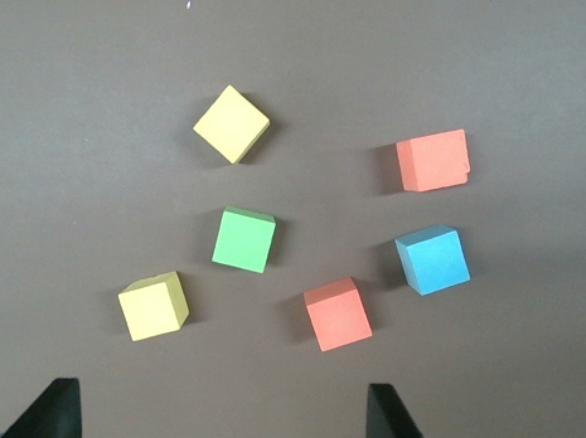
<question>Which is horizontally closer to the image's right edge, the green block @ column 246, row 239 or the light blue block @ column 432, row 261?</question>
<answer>the light blue block</answer>
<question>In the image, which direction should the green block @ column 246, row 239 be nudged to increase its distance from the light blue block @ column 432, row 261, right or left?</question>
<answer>left</answer>
